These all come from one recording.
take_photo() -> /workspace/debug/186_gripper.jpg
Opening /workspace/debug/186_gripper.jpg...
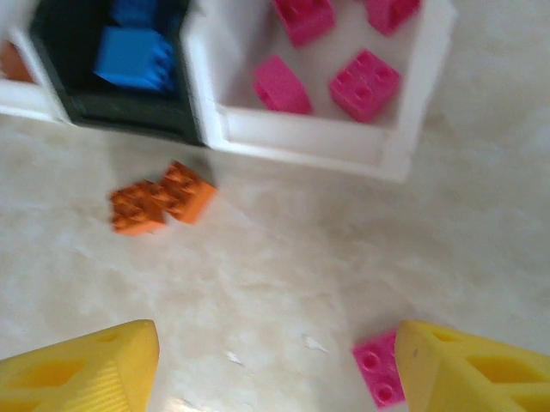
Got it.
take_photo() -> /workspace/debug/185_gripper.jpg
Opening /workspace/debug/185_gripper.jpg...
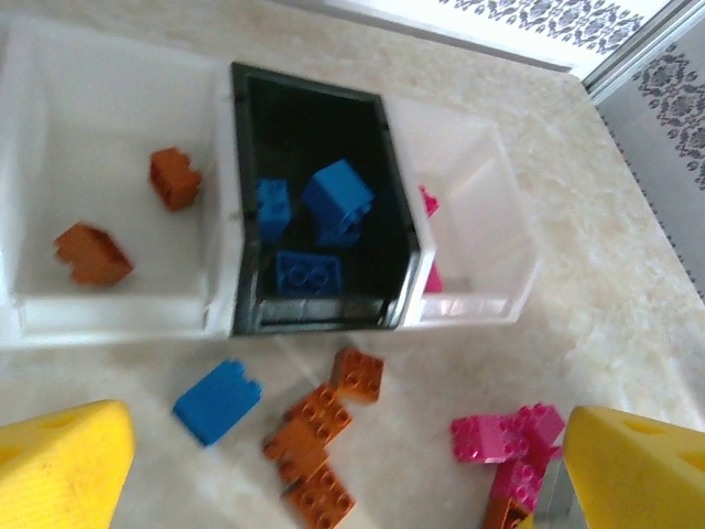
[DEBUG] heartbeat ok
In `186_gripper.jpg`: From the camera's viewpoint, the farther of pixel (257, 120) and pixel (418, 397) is pixel (257, 120).
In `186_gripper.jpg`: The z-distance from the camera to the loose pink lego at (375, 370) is 0.167 m.
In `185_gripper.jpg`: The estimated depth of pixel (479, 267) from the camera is 0.401 m.
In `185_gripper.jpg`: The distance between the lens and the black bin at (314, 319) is 0.291 m.
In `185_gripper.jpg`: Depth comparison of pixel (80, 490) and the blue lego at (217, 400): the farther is the blue lego at (217, 400).
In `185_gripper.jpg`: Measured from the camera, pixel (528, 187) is 0.516 m away.
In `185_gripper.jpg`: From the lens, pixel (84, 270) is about 0.245 m away.
